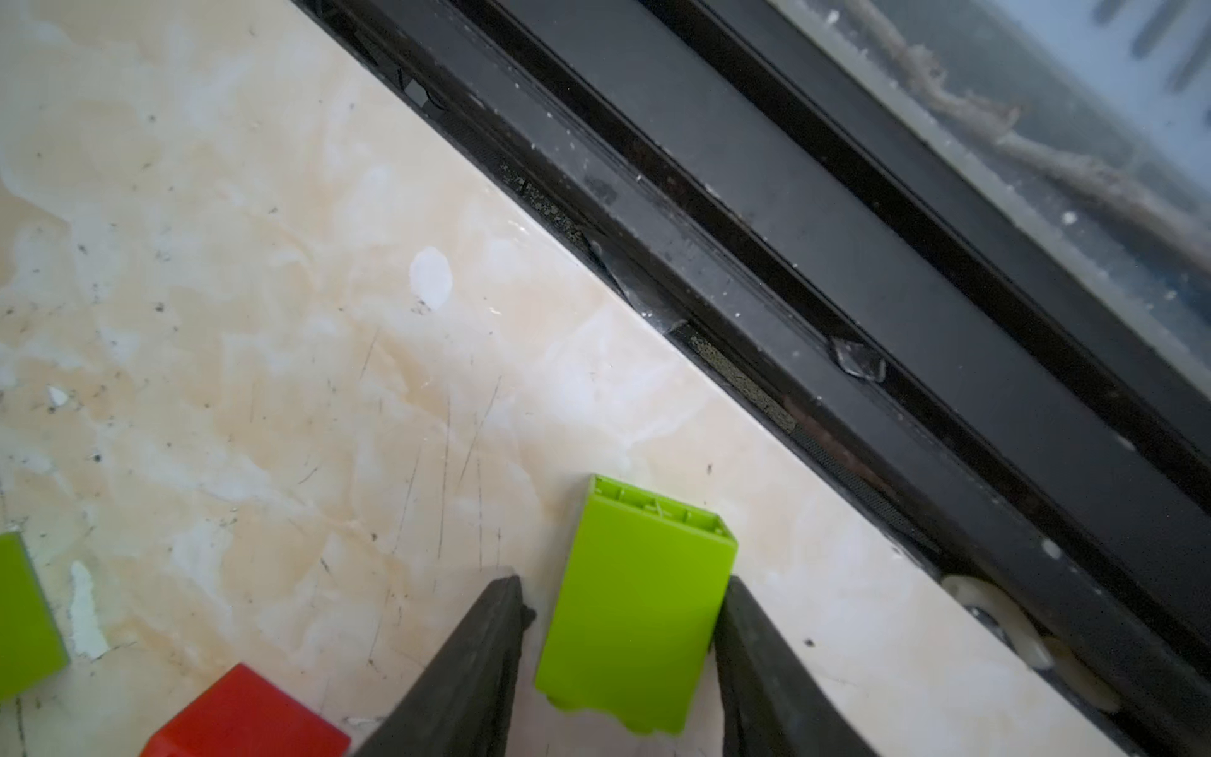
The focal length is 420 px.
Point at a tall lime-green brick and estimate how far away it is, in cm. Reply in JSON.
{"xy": [653, 550], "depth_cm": 8.5}
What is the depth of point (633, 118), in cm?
9.6
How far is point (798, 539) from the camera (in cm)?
9.9
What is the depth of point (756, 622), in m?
0.08
